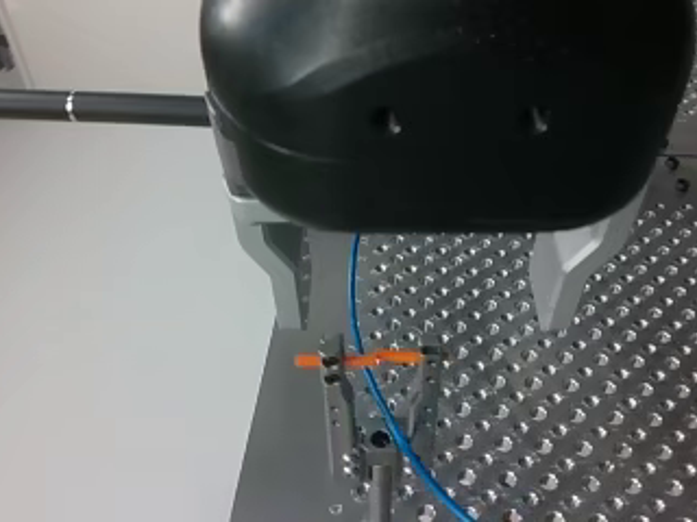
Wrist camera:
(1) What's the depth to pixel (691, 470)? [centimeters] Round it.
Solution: about 32 centimeters
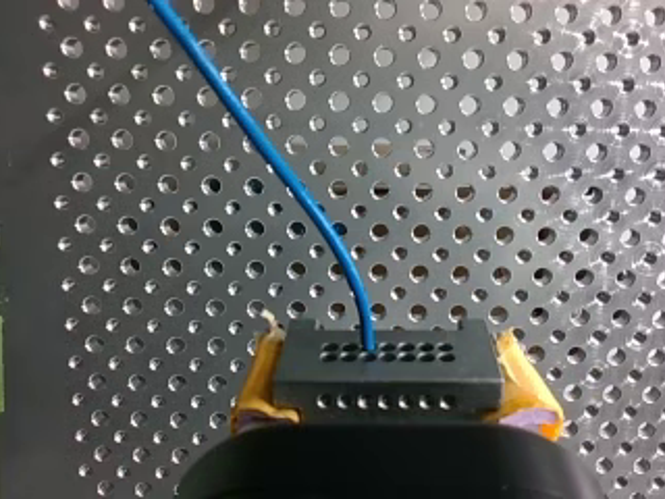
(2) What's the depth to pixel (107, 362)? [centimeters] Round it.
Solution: about 32 centimeters
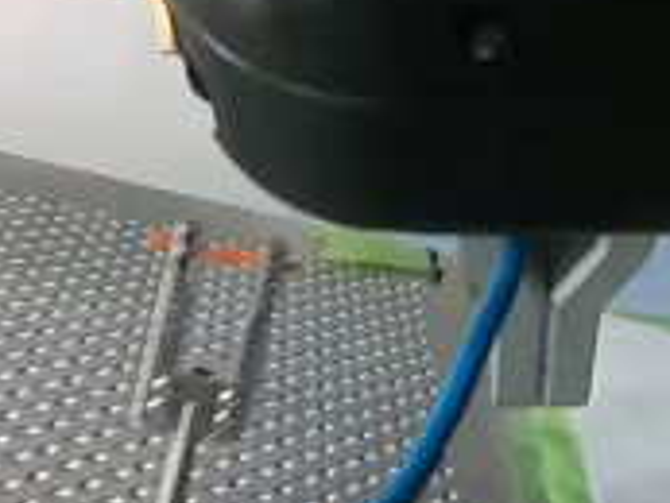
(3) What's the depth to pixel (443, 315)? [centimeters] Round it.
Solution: about 74 centimeters
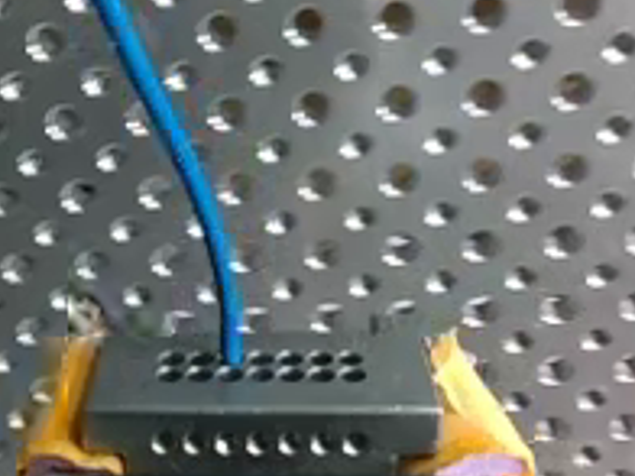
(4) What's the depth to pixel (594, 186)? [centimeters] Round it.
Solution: about 24 centimeters
